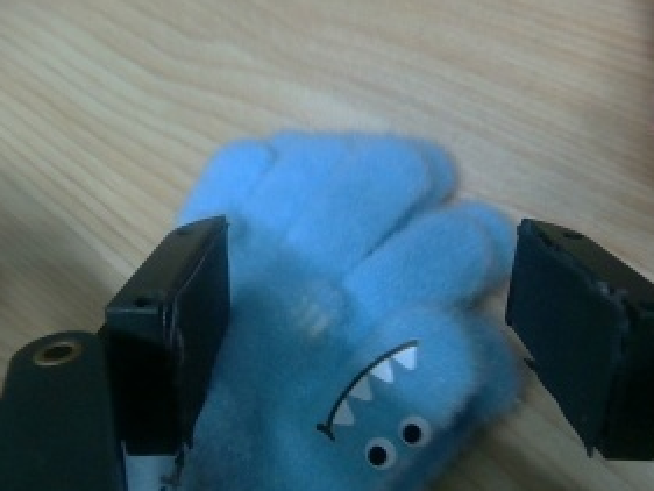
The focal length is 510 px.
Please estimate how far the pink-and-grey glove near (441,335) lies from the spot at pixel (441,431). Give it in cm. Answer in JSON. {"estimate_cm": null}
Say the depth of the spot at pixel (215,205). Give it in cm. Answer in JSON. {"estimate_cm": 13.1}
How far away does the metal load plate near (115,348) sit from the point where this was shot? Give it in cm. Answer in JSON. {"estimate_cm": null}
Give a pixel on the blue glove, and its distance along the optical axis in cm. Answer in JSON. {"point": [352, 347], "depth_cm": 10.8}
